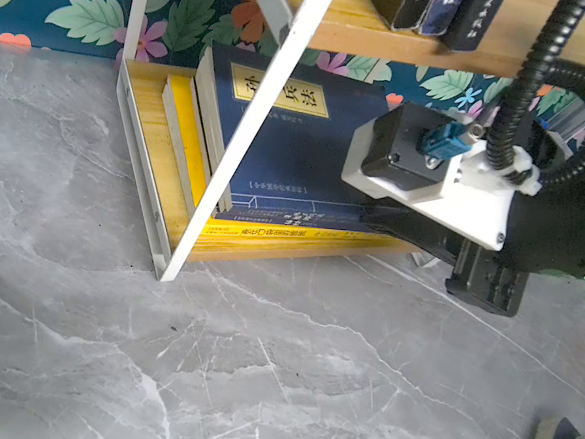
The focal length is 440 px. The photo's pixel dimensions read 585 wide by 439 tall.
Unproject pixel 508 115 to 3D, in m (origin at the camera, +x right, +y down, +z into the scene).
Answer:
(0.087, -0.040, 0.234)

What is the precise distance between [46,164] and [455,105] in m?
0.624

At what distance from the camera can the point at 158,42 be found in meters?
0.483

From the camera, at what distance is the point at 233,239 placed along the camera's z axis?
34.1 cm

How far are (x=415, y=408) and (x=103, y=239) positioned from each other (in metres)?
0.289

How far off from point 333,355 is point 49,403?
23.0cm

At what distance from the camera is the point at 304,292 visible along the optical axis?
402mm

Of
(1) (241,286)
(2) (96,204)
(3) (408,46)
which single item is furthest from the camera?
(1) (241,286)

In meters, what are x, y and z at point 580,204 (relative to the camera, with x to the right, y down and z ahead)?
(0.135, -0.004, 0.274)

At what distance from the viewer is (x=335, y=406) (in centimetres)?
35.4

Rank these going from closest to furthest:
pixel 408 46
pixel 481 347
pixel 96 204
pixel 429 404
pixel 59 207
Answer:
pixel 408 46, pixel 59 207, pixel 96 204, pixel 429 404, pixel 481 347

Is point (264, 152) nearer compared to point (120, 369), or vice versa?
point (120, 369)

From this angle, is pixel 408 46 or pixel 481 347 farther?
pixel 481 347

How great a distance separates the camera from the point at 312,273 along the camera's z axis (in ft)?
1.379

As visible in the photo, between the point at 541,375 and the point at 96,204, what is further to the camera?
the point at 541,375

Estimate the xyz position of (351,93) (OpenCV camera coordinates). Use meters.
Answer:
(0.044, -0.103, 0.437)

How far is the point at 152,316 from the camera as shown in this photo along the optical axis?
309mm

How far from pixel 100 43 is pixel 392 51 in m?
0.348

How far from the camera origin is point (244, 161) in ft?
1.072

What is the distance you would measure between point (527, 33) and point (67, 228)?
31.0 cm

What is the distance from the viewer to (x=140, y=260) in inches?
12.98

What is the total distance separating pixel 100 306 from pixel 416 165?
21.4cm

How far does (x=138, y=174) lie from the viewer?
14.53 inches
